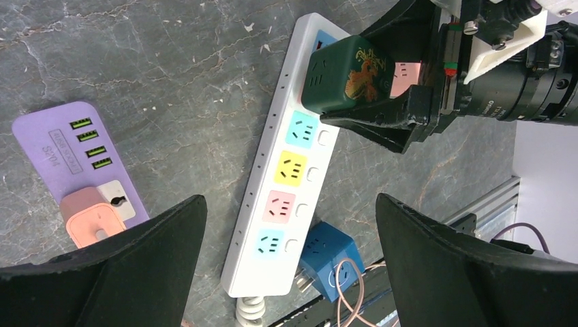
Input: What's the distance to the point at (170,191) from the camera position? Tell me briefly.
Output: 276 millimetres.
Input: how much farther is the point at (189,200) compared to the point at (450,248)
Tell me briefly.
Output: Roughly 49 millimetres farther from the camera.
Input: Depth reading at the point at (8,125)? Answer in a sentence.
Output: The camera is 207 millimetres from the point at (8,125).
Input: Can you tell how far the point at (305,260) is from the camera? Tell me briefly.
Output: Maybe 334 millimetres.
Input: If I'm looking through this camera, how far away is the point at (357,28)? Tell me briefly.
Output: 353 millimetres.
Input: How far does the camera sit from the point at (54,100)? Answer in a sentence.
Output: It's about 217 millimetres away.
